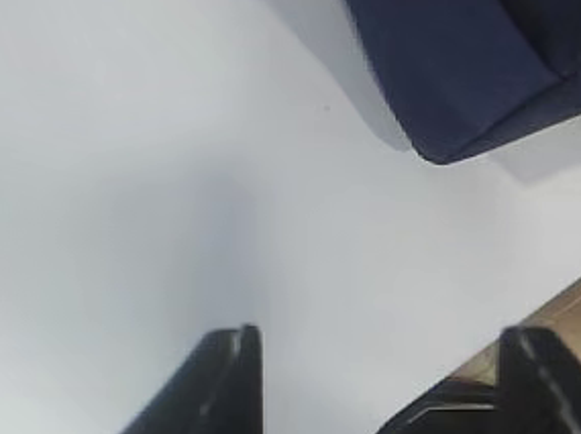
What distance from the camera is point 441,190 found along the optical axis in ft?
1.49

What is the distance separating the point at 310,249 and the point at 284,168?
37 mm

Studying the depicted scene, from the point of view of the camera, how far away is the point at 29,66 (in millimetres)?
418

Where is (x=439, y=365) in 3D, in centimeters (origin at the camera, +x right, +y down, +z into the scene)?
(6.5, 6.5, 44.3)

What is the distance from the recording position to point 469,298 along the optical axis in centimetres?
45.0

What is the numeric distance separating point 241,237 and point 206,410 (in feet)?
1.09

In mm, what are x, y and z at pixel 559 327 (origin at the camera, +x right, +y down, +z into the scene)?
(357, 146, 1325)

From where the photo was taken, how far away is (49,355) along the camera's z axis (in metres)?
0.41

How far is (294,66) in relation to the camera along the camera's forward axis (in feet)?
1.46

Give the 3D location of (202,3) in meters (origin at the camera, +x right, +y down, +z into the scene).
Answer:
(-0.039, -0.094, 0.439)

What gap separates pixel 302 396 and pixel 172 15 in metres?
0.17

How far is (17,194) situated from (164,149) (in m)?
0.06

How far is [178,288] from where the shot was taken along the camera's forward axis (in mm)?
421

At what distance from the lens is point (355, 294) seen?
43.8cm

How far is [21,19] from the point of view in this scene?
0.42 m

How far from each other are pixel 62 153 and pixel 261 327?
4.28 inches

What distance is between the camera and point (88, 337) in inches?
16.17

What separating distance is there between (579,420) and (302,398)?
34.0 cm
